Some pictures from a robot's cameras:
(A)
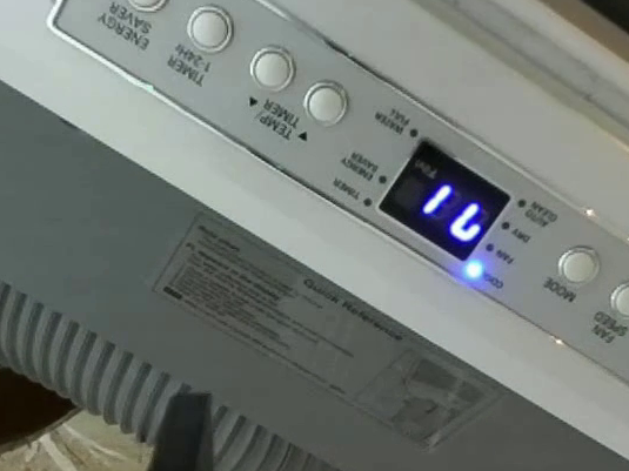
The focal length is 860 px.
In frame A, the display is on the right.
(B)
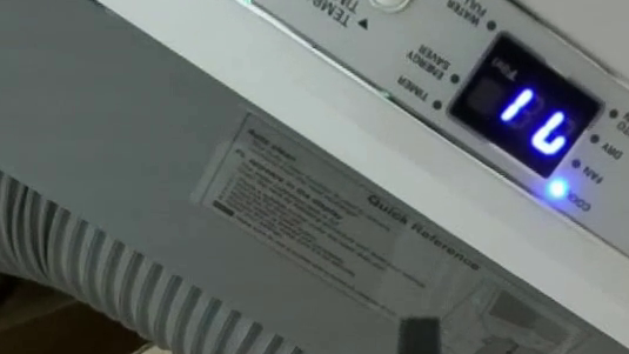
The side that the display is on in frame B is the right.
